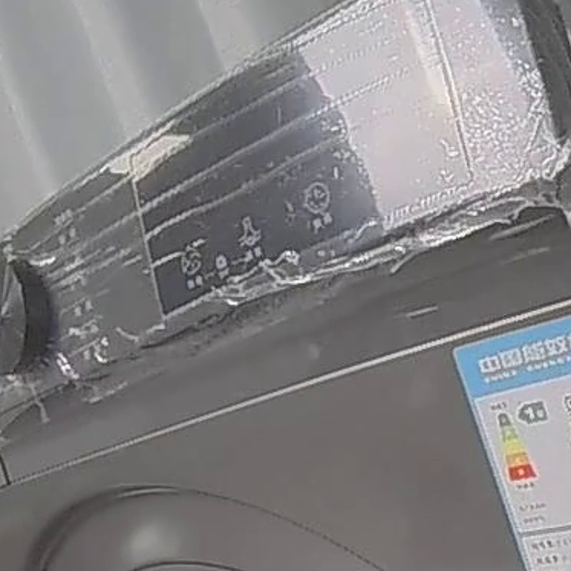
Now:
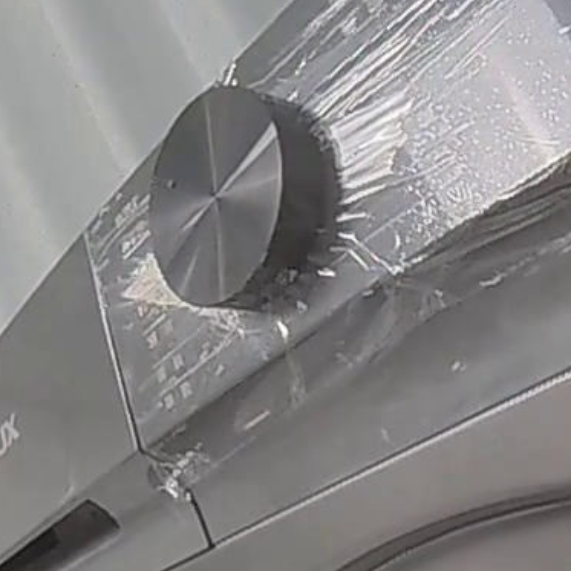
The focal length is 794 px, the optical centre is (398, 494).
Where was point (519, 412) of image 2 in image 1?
[138, 447]
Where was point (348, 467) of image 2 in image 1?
[71, 456]
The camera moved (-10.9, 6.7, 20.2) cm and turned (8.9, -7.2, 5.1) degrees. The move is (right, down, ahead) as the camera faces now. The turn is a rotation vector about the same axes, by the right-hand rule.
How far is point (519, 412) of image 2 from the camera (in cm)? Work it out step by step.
Same point in image 1: (138, 447)
Lens distortion: too large to triangulate
Depth ≈ 19.2 cm
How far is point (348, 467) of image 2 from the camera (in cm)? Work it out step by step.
Same point in image 1: (71, 456)
Lens distortion: too large to triangulate
Depth ≈ 22.8 cm
